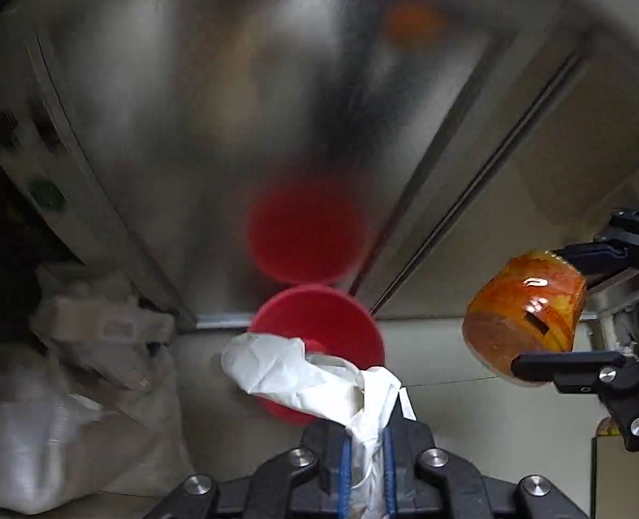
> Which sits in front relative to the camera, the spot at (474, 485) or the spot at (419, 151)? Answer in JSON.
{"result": "spot at (474, 485)"}
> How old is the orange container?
I can't tell its age from the photo.
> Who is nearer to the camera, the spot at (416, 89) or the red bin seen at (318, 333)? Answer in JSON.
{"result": "spot at (416, 89)"}
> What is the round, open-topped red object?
A red bin or bucket
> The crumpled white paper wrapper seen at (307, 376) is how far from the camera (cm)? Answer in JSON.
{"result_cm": 11.5}
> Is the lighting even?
No, it is rather dim in places, with bright glare on the shiny metal surface.
